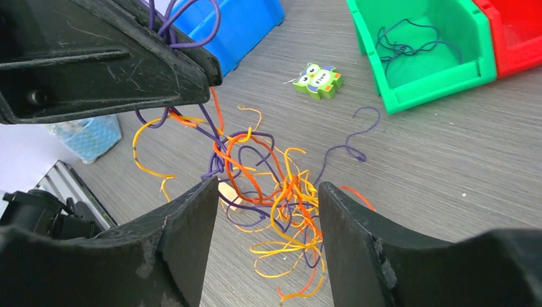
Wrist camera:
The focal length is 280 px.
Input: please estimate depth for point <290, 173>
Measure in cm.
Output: 38.5cm
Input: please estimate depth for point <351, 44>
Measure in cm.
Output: 46.2cm
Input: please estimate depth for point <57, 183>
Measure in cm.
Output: 64.4cm
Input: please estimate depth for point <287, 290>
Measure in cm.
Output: 32.1cm
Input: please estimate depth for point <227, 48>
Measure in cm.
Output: 53.6cm
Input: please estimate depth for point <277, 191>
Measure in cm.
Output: 38.4cm
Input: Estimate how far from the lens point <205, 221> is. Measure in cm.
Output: 12.1cm
